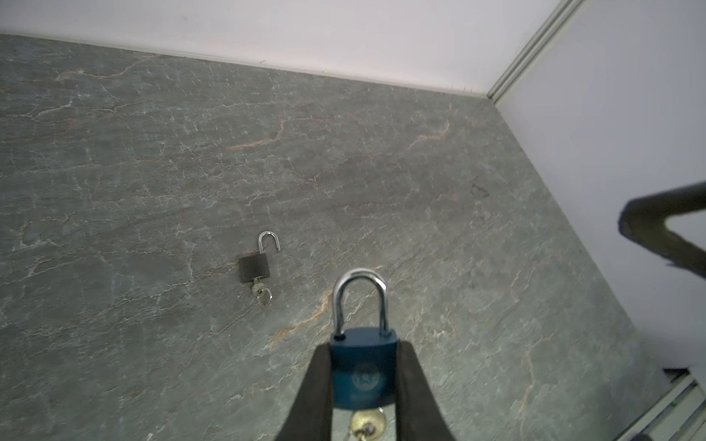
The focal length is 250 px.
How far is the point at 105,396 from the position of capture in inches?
9.30

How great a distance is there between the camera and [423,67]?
629mm

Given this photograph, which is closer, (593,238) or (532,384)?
(532,384)

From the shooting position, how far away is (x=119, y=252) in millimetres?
288

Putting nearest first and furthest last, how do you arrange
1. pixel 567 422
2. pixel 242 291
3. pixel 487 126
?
pixel 242 291
pixel 567 422
pixel 487 126

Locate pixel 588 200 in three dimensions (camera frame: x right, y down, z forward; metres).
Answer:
(0.534, -0.042, 0.558)

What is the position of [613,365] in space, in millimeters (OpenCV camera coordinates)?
(448, 234, 426)

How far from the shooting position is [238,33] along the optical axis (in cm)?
46.7

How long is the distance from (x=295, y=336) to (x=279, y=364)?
0.103ft

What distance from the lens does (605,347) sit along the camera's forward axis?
0.438 m

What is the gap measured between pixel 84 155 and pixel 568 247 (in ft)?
2.749

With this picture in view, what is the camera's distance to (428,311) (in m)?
0.368

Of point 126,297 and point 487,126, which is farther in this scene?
point 487,126

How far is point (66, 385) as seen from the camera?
233 mm

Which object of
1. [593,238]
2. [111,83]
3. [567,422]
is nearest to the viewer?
[567,422]

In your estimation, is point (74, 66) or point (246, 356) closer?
point (246, 356)

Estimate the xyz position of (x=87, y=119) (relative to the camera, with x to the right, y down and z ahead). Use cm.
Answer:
(-35.7, -12.7, 34.5)

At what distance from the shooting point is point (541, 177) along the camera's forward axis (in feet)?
2.093

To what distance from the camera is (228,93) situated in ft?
1.436

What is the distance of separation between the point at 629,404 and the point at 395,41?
75.9cm

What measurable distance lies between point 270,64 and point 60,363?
0.503 metres

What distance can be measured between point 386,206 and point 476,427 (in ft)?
1.001

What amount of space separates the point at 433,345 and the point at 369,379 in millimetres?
300
